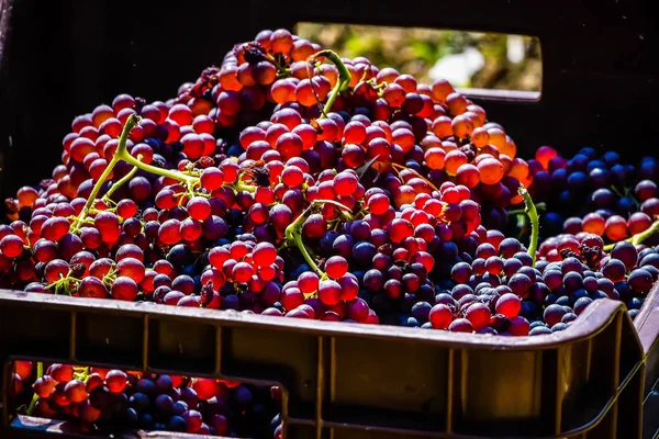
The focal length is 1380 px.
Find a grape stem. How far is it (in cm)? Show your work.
Location: (108, 169)
Endpoints: (75, 231), (136, 115)
Apparent size = sqrt((136 - 75)**2 + (231 - 115)**2) = 131 px
True size ~ 6.0 cm
Distance = focal length * true size / apparent size = 1380 * 6.0 / 131 = 63.2 cm
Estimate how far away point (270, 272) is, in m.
0.598
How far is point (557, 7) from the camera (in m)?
0.821
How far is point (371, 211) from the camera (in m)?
0.631
